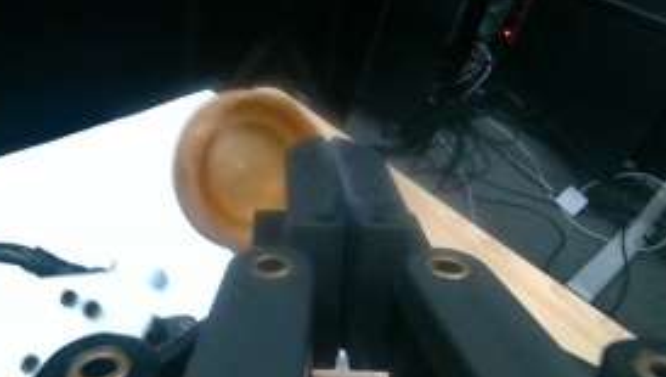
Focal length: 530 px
In this image, the depth of pixel (640, 115) is roughly 1.57 m.
Pixel (142, 307) appears at a camera distance of 0.15 m.
The segment joining pixel (360, 363) and pixel (438, 49) has a length of 1.58 m.
